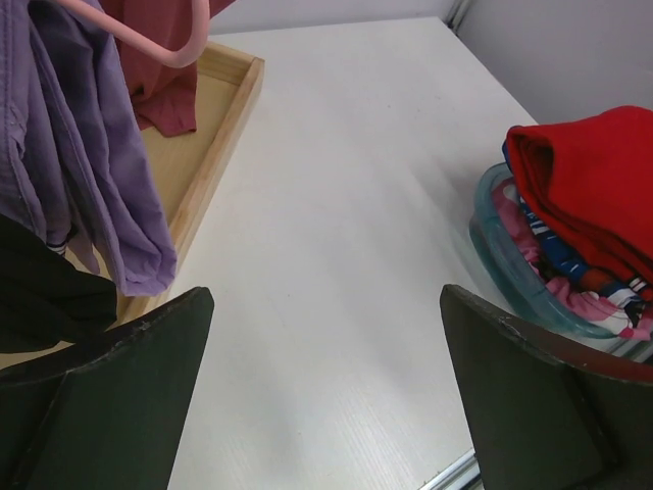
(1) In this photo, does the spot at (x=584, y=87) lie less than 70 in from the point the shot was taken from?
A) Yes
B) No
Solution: A)
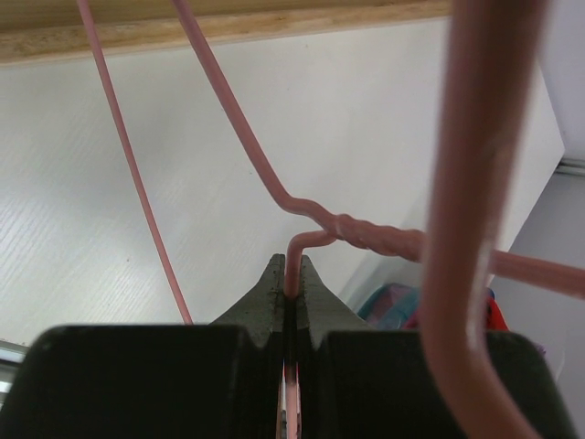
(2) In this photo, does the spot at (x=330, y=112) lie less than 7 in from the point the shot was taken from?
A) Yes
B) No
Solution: B)
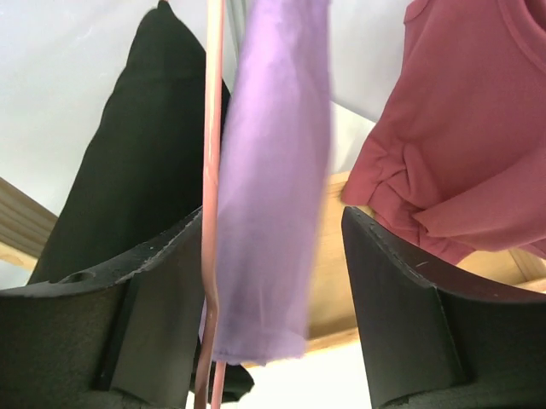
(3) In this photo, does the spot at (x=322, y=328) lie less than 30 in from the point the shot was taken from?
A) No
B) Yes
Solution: B)
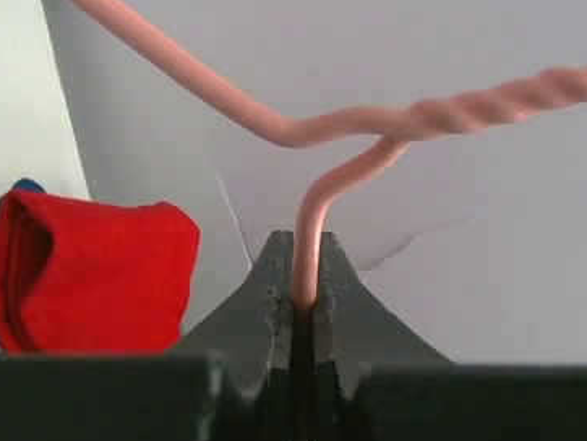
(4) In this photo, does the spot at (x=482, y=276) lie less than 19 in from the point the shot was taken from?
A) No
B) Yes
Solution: A)
